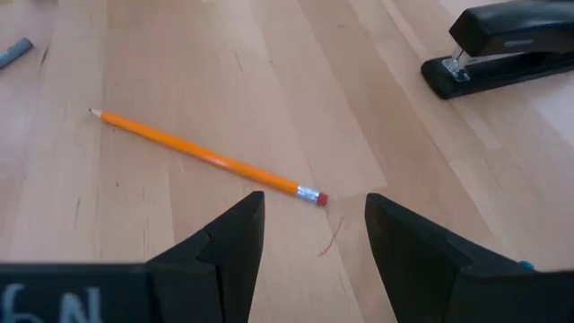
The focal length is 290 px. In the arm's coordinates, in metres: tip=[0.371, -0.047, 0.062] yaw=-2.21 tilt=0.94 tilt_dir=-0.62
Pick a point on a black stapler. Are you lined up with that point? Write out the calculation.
Black stapler: pixel (511, 45)
Going straight down, the gripper lands at: (307, 257)
Offset right in the image ≈ 0.141 m
Offset up in the image ≈ 0.130 m
Image right, in the arm's axes = (cos(yaw), sin(yaw)) = (cos(-2.21), sin(-2.21)) = (-0.597, -0.803)
Image up, in the arm's axes = (-sin(yaw), cos(yaw)) = (0.803, -0.597)
Move = offset right × image right + offset up × image up = 0.141 × (-0.597, -0.803) + 0.130 × (0.803, -0.597) = (0.020, -0.191) m
New position = tip + move = (0.371, -0.047) + (0.020, -0.191) = (0.391, -0.238) m
Length of the move = √(0.020² + (-0.191)²) = 0.192 m
Lined up (within 0.02 m)? 0.192 ≥ 0.02, so no
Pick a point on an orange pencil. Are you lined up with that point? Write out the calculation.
Orange pencil: pixel (202, 156)
Going straight down, the gripper lands at: (307, 257)
Offset right in the image ≈ -0.070 m
Offset up in the image ≈ 0.065 m
Image right, in the arm's axes = (cos(yaw), sin(yaw)) = (cos(-2.21), sin(-2.21)) = (-0.597, -0.803)
Image up, in the arm's axes = (-sin(yaw), cos(yaw)) = (0.803, -0.597)
Move = offset right × image right + offset up × image up = -0.070 × (-0.597, -0.803) + 0.065 × (0.803, -0.597) = (0.094, 0.017) m
New position = tip + move = (0.371, -0.047) + (0.094, 0.017) = (0.465, -0.030) m
Length of the move = √(0.094² + 0.017²) = 0.096 m
Lined up (within 0.02 m)? 0.096 ≥ 0.02, so no
